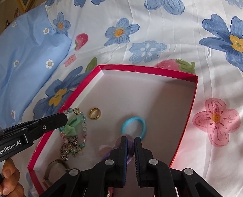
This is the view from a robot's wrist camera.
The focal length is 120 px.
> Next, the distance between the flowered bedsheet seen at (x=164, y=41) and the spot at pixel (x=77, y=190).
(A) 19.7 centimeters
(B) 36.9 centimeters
B
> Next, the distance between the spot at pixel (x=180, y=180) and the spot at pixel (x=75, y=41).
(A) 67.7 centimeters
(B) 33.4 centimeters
A
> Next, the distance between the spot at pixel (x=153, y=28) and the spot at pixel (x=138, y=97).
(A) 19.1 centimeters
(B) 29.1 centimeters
B
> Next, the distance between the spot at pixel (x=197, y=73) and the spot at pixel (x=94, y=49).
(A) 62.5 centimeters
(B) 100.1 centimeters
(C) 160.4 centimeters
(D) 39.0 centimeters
D
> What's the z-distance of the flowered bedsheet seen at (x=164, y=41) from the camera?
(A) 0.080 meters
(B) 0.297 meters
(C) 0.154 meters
B
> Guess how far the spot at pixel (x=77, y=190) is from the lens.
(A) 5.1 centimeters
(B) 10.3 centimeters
A
